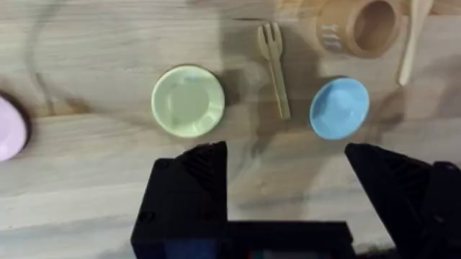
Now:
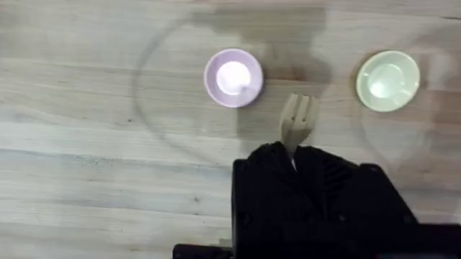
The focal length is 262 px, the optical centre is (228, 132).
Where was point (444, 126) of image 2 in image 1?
[269, 139]
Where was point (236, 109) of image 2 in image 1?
[9, 158]
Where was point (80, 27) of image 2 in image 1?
out of view
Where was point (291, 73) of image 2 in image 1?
[68, 104]
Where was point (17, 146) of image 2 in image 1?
out of view
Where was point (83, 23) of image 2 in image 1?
out of view
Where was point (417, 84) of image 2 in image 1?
[223, 101]
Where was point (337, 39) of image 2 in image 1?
[114, 56]
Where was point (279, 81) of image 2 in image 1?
[56, 116]
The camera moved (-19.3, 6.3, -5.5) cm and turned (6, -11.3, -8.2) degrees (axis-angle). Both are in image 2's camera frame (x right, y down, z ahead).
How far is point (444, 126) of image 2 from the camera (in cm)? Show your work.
Same point in image 1: (269, 139)
Lens distortion: small
Corrected for the turn = (269, 139) rotated by (-6, 11.3, 8.2) degrees = (321, 178)
Shift in x = 321 - 444 = -123 px
Pixels from centre = 321 - 228 = 93 px
Depth = (focal length * move right - pixels from centre * move ahead) / shift = (262 * (-19.3) - 93 * (-5.5)) / (-123) = (-5056.6 - (-511.5)) / (-123) = -4545.1 / (-123) = 37.0 cm
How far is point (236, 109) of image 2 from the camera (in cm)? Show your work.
Same point in image 1: (9, 158)
Lens distortion: small
Corrected for the turn = (9, 158) rotated by (-6, 11.3, 8.2) degrees = (81, 156)
Shift in x = 81 - 236 = -155 px
Pixels from centre = 81 - 228 = -147 px
Depth = (focal length * move right - pixels from centre * move ahead) / shift = (262 * (-19.3) - (-147) * (-5.5)) / (-155) = (-5056.6 - 808.5) / (-155) = -5865.1 / (-155) = 37.8 cm
